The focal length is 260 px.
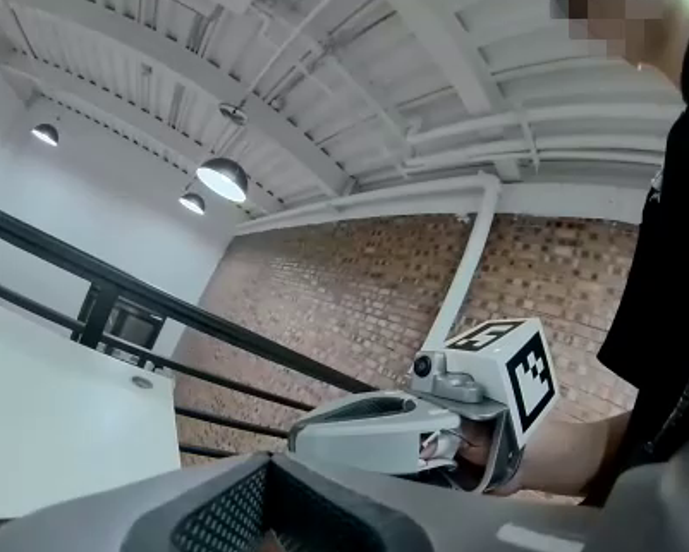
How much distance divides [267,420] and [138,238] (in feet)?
14.644

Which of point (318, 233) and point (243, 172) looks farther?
point (318, 233)

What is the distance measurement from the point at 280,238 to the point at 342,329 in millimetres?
2255

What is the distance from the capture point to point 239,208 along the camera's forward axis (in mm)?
5588

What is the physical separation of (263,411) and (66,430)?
88.89 inches

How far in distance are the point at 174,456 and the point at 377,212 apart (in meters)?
2.554

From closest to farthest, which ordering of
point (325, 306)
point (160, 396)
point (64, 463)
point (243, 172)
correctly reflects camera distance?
point (64, 463) → point (160, 396) → point (243, 172) → point (325, 306)

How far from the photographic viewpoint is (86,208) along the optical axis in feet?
10.911

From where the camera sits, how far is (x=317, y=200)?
3952 mm

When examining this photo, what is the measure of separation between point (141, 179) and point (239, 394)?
15.036ft

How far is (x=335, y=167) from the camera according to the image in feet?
9.977

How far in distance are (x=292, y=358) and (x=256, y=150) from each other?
3268 mm

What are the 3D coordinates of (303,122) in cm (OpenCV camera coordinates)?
(-35.7, -162.1, 262.5)

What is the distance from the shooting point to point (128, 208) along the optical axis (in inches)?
154.23

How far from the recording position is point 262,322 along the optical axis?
3.035 meters

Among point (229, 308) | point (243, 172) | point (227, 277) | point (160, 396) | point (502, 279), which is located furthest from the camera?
point (227, 277)

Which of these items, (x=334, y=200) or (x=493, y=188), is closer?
(x=493, y=188)

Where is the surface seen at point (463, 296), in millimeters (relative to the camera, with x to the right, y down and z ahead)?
(675, 101, 1498)

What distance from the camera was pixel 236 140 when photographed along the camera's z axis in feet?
10.756

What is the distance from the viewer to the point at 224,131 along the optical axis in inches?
124.49

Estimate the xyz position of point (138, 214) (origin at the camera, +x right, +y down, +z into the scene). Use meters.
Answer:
(-3.884, -1.410, 4.077)

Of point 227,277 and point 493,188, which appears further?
point 227,277

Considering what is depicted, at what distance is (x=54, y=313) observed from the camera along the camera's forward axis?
48.3 cm
